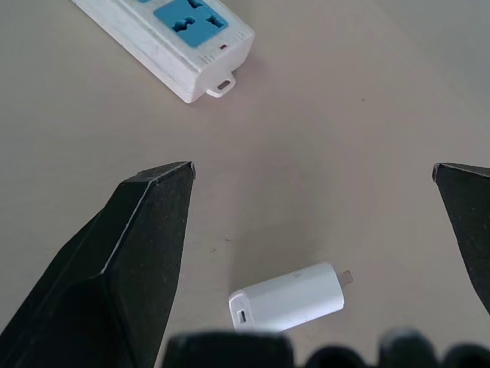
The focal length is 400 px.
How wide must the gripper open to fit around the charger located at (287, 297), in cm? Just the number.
2.2
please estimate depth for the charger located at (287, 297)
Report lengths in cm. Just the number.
18.0
